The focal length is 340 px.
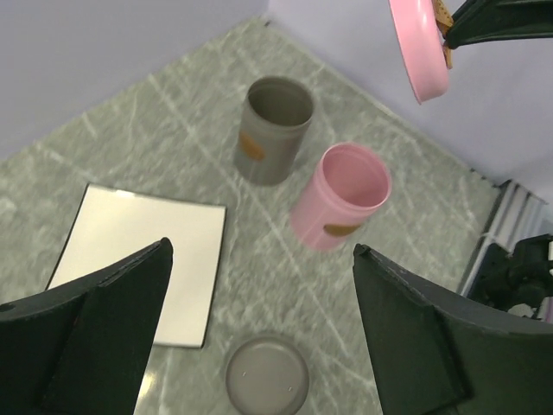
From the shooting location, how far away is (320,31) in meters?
0.794

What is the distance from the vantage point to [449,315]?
7.3 centimetres

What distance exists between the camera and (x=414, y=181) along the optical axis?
0.685m

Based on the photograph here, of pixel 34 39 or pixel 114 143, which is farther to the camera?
pixel 114 143

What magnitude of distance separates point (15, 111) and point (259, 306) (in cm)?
46.6

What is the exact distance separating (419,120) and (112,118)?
65.7cm

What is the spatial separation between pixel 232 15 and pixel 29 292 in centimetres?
67.4

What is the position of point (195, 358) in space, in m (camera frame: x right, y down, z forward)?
(-0.107, 0.200, 0.453)

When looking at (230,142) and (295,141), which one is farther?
(230,142)

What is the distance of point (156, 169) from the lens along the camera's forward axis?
0.572 m

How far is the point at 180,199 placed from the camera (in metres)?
0.556

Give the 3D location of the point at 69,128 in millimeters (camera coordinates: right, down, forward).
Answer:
(-351, -139, 572)

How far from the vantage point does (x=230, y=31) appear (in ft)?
2.544

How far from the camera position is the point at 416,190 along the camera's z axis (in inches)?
26.60

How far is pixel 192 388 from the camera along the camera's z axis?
437 mm

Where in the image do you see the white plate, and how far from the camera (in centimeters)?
(186,268), 49.2 centimeters

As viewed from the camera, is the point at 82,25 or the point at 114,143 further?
the point at 114,143

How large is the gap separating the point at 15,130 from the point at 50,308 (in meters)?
0.579
